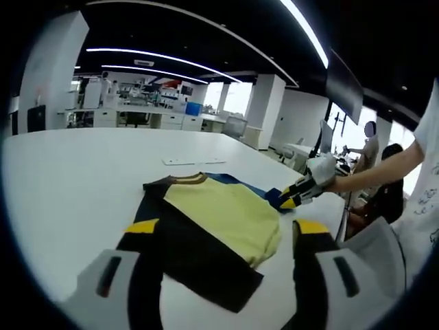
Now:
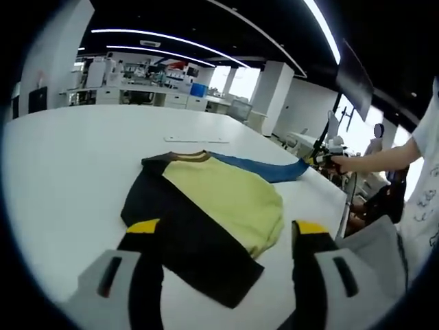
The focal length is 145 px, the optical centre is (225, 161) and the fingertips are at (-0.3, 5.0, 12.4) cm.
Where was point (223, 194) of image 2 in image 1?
[221, 212]
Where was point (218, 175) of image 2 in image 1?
[215, 195]
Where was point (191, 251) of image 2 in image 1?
[194, 263]
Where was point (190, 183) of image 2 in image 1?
[190, 204]
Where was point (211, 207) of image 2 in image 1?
[210, 224]
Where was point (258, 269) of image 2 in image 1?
[257, 277]
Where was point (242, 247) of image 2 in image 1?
[241, 258]
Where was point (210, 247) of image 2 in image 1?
[211, 260]
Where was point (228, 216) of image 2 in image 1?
[226, 231]
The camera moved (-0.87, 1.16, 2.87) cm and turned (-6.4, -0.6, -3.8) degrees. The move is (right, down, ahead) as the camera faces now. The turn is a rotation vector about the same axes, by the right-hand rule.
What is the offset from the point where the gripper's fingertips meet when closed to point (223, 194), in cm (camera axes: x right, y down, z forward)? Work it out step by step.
Match in image 1: (221, 212)
Lens distortion: small
With the camera's turn undone = (221, 212) rotated by (6.4, 0.6, 3.8) degrees = (220, 194)
Disparity in x = 220 - 223 = -3 px, too small to triangulate
Depth by eye: about 32.9 cm
Right of the camera: about -0.3 cm
Down from the camera: about 7.7 cm
From the fingertips = (right, down, depth) - fingertips = (-0.3, 7.7, 32.9) - (-0.3, 5.0, 12.4) = (0.0, 2.7, 20.5) cm
Between the fingers? no
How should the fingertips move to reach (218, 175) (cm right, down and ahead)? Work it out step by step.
Match in image 1: (215, 195)
Lens distortion: small
With the camera's turn undone = (215, 195) rotated by (6.4, 0.6, 3.8) degrees = (215, 178)
Disparity in x = 215 - 218 = -3 px, too small to triangulate
Depth by eye: about 39.0 cm
Right of the camera = (x - centre x) * depth / focal length = (218 - 225) * 39.0 / 145 = -1.9 cm
Down from the camera = (y - centre y) * depth / focal length = (175 - 161) * 39.0 / 145 = 3.8 cm
From the fingertips = (right, down, depth) - fingertips = (-1.9, 3.8, 39.0) - (-0.3, 5.0, 12.4) = (-1.6, -1.2, 26.6) cm
Between the fingers? no
